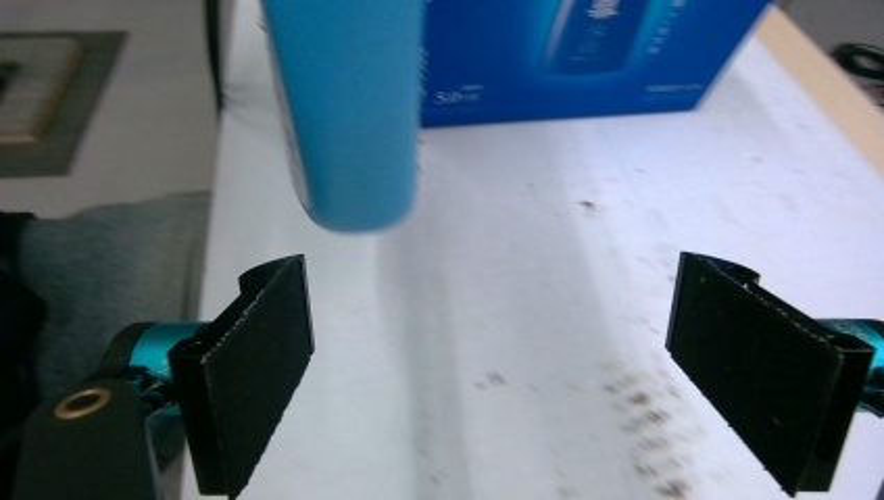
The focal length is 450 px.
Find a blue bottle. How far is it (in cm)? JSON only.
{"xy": [345, 44], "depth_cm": 11.1}
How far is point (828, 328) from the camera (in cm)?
6.7
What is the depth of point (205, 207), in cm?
39.5
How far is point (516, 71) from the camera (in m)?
0.319
